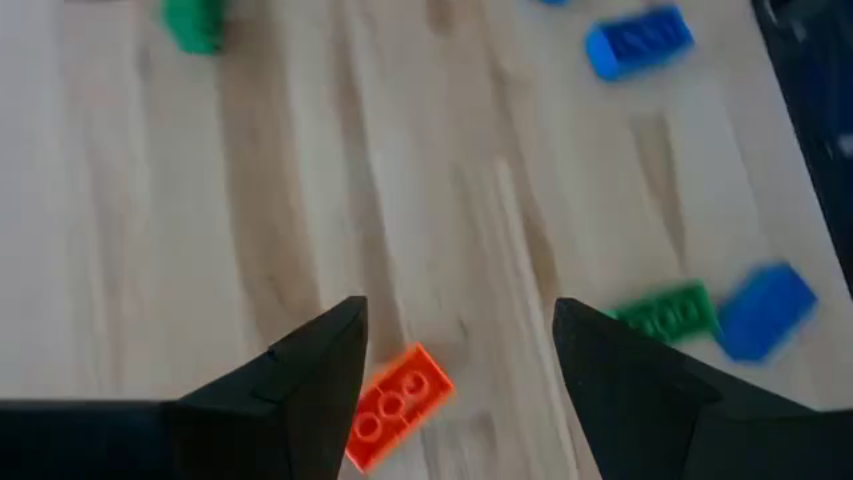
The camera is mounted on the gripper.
Input: How far off are the gripper fingertips from the red block at (397, 403)?
Output: Approx. 14.2 cm.
